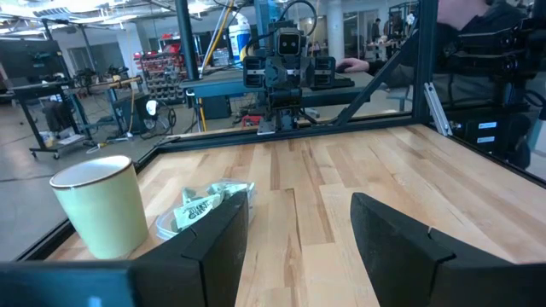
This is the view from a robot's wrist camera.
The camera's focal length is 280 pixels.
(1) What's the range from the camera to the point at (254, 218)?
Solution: 33.8 cm.
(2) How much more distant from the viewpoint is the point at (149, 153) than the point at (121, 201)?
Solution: 24.8 cm, approximately.
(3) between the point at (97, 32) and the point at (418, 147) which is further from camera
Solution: The point at (97, 32) is farther.
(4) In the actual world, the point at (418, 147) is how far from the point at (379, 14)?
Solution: approx 262.9 cm
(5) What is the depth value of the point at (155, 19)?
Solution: It's 303.1 cm away.
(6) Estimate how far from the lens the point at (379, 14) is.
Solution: The depth is 259.0 cm.
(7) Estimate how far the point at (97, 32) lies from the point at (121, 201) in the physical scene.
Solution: The distance is about 361.6 cm.
